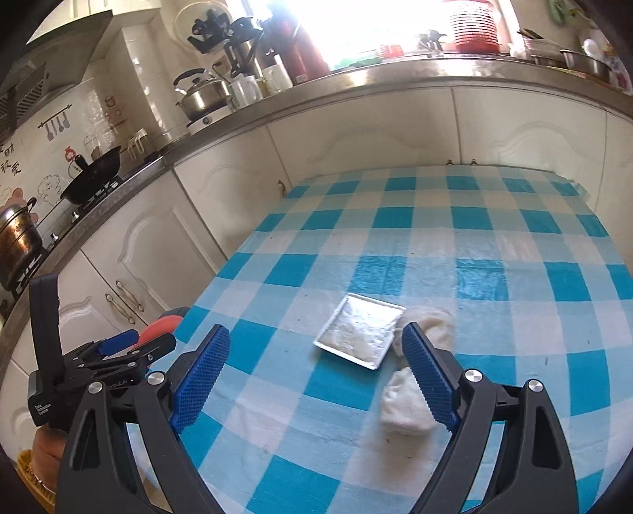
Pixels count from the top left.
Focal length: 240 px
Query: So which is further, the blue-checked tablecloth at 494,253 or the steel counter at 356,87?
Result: steel counter
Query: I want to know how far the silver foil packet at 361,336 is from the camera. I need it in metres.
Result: 0.192
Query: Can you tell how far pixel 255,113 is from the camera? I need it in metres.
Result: 0.454
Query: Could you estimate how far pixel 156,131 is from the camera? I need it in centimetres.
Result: 81.9
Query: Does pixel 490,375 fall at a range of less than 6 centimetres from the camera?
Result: No.
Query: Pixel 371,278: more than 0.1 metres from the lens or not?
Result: Yes.
